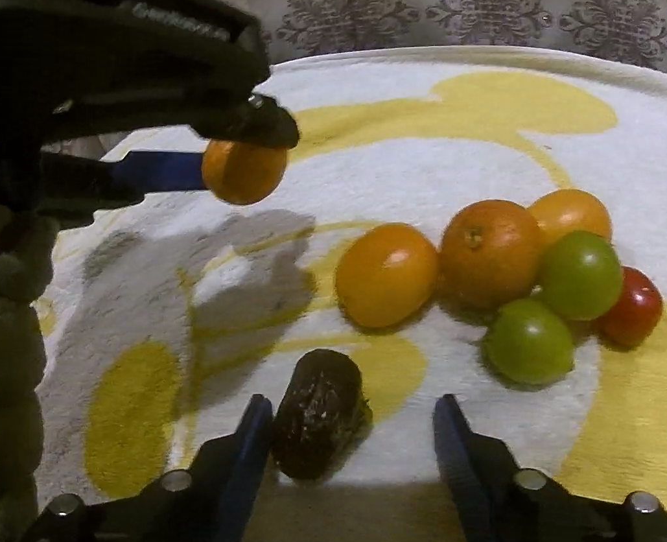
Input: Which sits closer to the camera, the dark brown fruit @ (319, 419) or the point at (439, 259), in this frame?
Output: the dark brown fruit @ (319, 419)
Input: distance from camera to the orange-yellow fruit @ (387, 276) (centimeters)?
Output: 14.0 cm
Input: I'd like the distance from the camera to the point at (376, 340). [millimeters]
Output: 149 mm
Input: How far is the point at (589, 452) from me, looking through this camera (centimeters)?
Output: 9.9 cm
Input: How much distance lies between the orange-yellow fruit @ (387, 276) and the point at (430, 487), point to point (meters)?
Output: 0.073 m
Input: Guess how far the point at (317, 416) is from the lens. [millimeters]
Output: 104 mm
